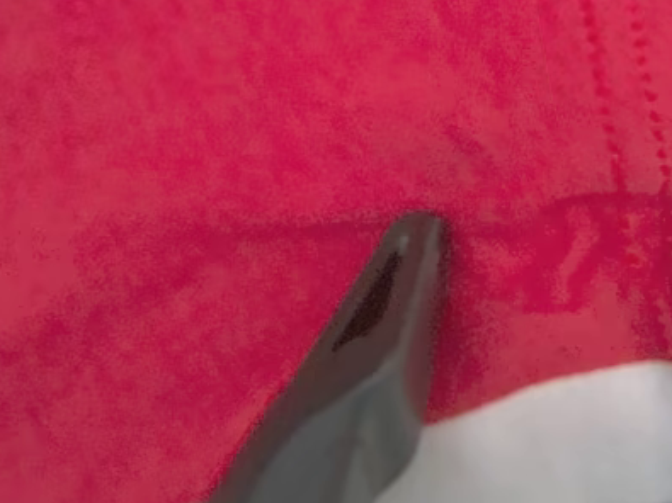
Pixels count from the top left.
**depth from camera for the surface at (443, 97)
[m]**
0.099 metres.

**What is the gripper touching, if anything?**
The red-pink fabric.

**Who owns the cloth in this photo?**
I can't tell from the photo who owns it.

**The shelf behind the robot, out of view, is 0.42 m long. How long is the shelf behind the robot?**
0.42 m

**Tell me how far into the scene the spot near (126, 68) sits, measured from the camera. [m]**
0.110 metres.

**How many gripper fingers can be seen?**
One gripper finger can be seen.

